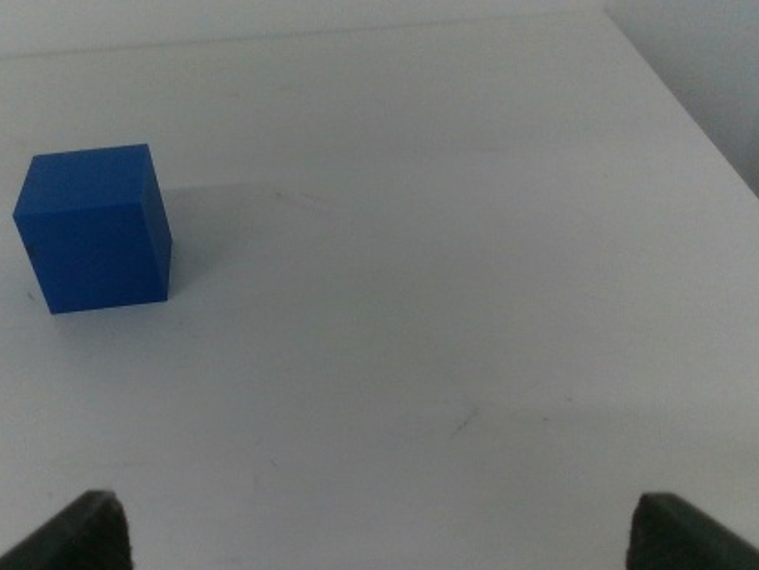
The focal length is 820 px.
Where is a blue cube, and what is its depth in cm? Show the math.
Pixel: (95, 232)
Edges: (83, 149), (101, 309)
Span in pixels = sqrt((101 - 83)^2 + (309 - 149)^2) = 161 px
Actual span ≈ 7.2 cm
Depth = focal length * actual span / span in pixels = 820 * 7.2 / 161 = 36.7 cm
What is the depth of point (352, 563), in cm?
26.1
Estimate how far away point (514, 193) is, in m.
0.42
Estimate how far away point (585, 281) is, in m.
0.36
